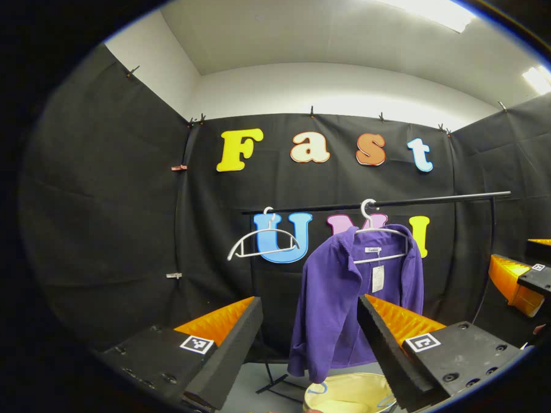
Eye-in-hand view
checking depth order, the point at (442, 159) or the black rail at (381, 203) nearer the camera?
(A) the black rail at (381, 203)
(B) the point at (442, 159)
(A) the black rail at (381, 203)
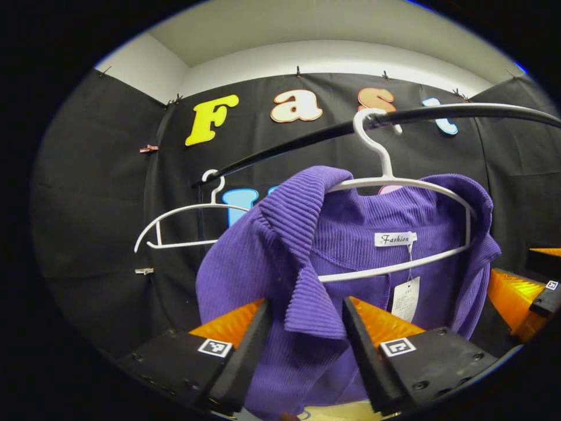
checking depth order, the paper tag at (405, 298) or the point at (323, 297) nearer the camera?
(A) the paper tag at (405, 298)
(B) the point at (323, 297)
(B) the point at (323, 297)
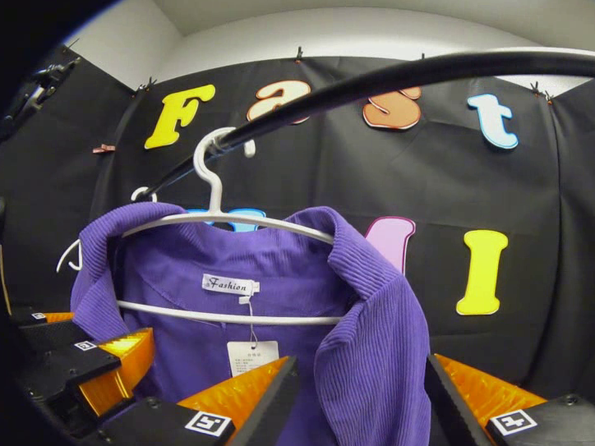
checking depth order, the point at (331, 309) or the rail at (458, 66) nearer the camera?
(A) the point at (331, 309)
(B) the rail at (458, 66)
(B) the rail at (458, 66)
